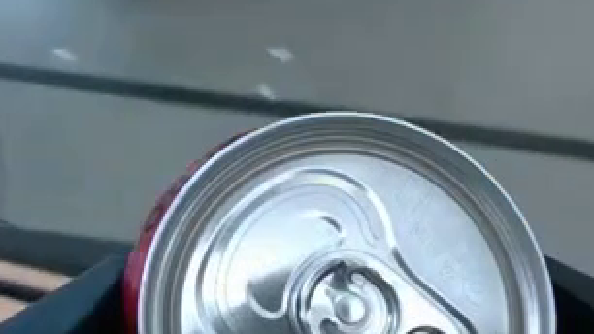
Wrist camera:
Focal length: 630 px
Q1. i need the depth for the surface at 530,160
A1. approximately 161.5cm

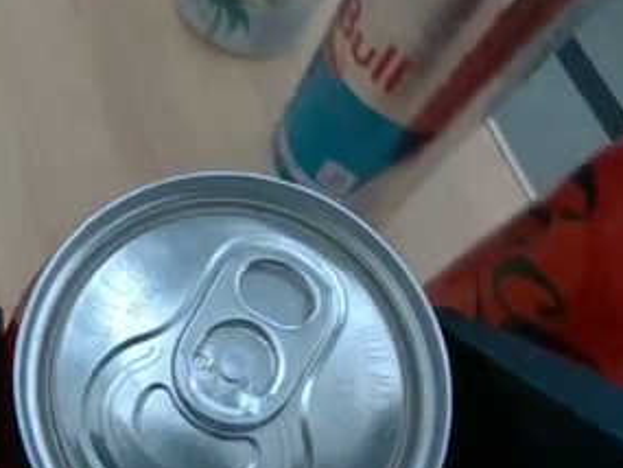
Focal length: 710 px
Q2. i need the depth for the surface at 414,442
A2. approximately 9.2cm

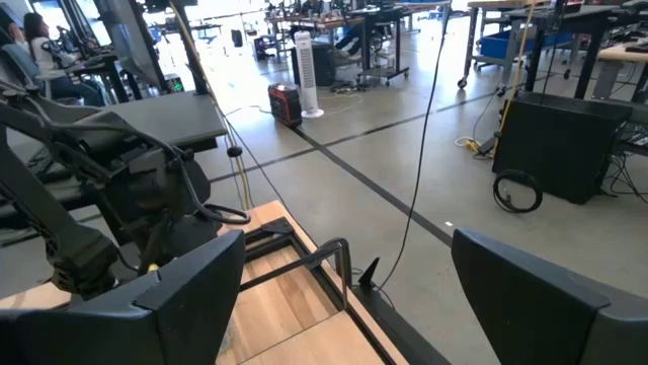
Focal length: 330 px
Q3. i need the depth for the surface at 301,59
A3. approximately 362.5cm

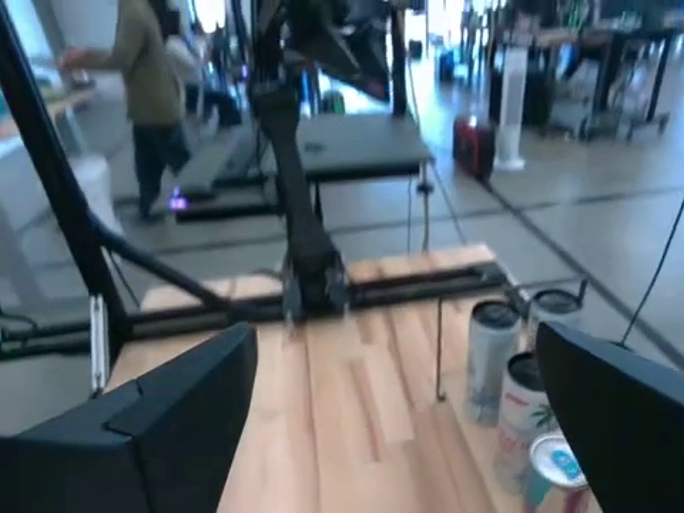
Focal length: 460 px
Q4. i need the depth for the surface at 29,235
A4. approximately 322.4cm

